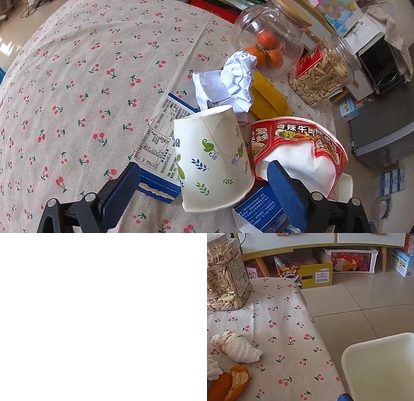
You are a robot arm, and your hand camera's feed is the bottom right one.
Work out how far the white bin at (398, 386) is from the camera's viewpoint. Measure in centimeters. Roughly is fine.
44
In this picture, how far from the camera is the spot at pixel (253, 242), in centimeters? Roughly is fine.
78
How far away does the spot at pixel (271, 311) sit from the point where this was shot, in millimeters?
330
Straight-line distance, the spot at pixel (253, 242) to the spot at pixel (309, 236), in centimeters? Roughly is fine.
27
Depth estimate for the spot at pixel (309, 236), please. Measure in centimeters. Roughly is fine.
84
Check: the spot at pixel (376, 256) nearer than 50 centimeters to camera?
No.
